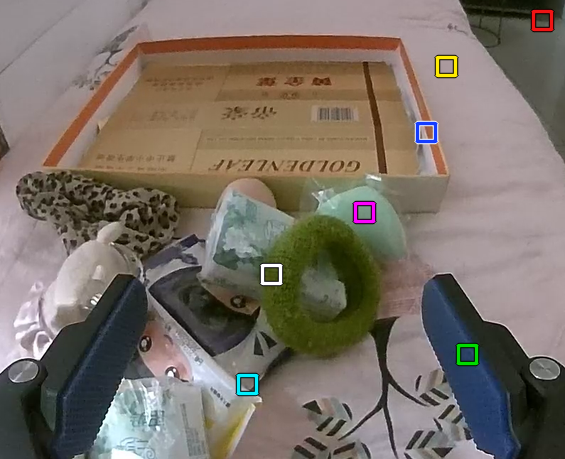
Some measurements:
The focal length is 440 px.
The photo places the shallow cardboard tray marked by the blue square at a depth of 329 mm.
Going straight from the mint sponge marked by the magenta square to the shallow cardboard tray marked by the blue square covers 117 mm.
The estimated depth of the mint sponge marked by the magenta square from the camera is 257 mm.
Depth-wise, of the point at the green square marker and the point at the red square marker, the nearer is the point at the green square marker.
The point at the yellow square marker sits 455 mm from the camera.
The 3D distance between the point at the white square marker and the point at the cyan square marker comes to 60 mm.
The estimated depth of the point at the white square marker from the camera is 203 mm.
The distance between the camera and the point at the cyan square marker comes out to 213 mm.
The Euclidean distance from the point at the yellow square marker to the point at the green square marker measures 452 mm.
